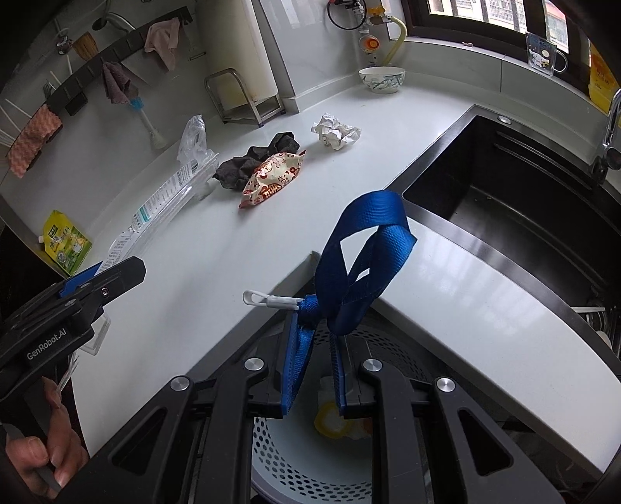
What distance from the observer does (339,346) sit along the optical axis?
0.305 feet

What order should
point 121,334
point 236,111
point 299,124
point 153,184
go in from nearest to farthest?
point 121,334 → point 299,124 → point 153,184 → point 236,111

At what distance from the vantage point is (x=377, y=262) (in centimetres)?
7.6

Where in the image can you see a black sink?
(524,202)

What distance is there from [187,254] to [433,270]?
0.297 metres

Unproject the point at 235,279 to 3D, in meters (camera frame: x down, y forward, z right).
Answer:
(0.017, 0.249, -0.083)

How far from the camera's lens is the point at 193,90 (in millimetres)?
469

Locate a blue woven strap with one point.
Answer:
(361, 264)

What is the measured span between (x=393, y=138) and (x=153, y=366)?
46.2 centimetres

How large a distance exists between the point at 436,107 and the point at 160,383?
65.2cm

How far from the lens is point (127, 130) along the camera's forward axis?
1.353 ft

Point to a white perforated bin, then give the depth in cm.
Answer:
(311, 465), 27.1 cm

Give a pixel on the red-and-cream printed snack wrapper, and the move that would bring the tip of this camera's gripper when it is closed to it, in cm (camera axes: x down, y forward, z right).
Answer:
[272,178], offset (-15.0, 17.2, -5.4)

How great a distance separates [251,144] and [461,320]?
0.468 meters

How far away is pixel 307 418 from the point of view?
40.7 centimetres

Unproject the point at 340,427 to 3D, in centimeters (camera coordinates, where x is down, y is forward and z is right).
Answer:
(32.6, 39.2, 5.7)

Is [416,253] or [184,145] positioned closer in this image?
[416,253]

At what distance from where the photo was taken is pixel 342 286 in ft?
0.308

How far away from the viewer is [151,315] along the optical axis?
25.4cm

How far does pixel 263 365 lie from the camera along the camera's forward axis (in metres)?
0.077

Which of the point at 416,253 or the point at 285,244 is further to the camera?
the point at 285,244
